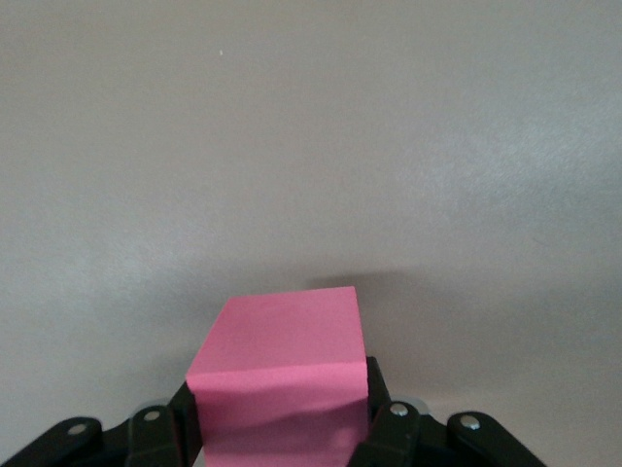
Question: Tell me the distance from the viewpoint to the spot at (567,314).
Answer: 20.2 cm

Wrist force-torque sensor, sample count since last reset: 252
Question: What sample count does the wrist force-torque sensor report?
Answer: 252 samples

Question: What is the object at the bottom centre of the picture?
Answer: It is a pink block held between the black gripper fingers.

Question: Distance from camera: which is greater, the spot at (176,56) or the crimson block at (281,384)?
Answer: the spot at (176,56)

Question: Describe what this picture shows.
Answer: A black gripper is holding a pink block over a plain grey surface.

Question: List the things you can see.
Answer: A pink block, black gripper fingers, a grey surface

